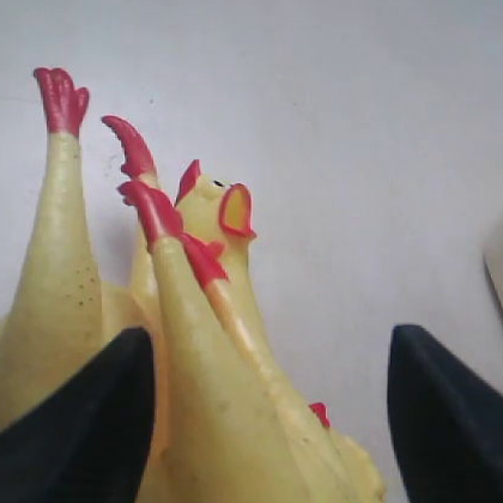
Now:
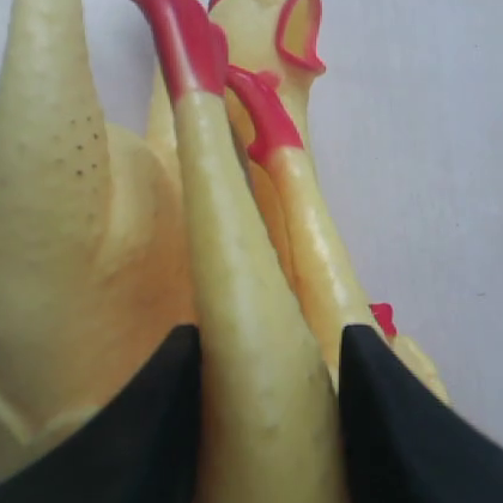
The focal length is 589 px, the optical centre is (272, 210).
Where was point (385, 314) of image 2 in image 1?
[320, 410]
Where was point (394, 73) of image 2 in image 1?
[313, 244]
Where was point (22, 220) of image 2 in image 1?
[40, 339]
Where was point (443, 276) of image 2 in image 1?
[374, 397]
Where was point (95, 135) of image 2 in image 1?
[92, 279]
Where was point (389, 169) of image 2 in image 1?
[318, 315]
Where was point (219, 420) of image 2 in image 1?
on the gripper
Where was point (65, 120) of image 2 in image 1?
[72, 270]
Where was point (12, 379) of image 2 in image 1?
hidden
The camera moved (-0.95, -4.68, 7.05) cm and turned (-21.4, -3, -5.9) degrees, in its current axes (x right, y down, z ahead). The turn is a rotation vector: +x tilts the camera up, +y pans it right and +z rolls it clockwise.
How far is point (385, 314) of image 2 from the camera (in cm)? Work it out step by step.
Same point in image 1: (320, 410)
Lens distortion: small
With the camera's turn undone = (320, 410) rotated by (21.4, 3, 5.9) degrees = (339, 189)
Disparity in y = 189 - 314 = -125 px
Pixels from centre = 189 - 210 = -21 px
Depth = (focal length * move down - pixels from centre * move ahead) / disparity = (589 * (-4.68) - (-21) * 7.05) / (-125) = (-2756.52 - (-148.05)) / (-125) = -2608.47 / (-125) = 20.9 cm
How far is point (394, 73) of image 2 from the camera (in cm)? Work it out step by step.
Same point in image 1: (313, 244)
Lens distortion: small
With the camera's turn undone = (313, 244) rotated by (21.4, 3, 5.9) degrees = (355, 24)
Disparity in y = 24 - 73 = -49 px
Pixels from centre = 24 - 210 = -186 px
Depth = (focal length * move down - pixels from centre * move ahead) / disparity = (589 * (-4.68) - (-186) * 7.05) / (-49) = (-2756.52 - (-1311.3)) / (-49) = -1445.22 / (-49) = 29.5 cm
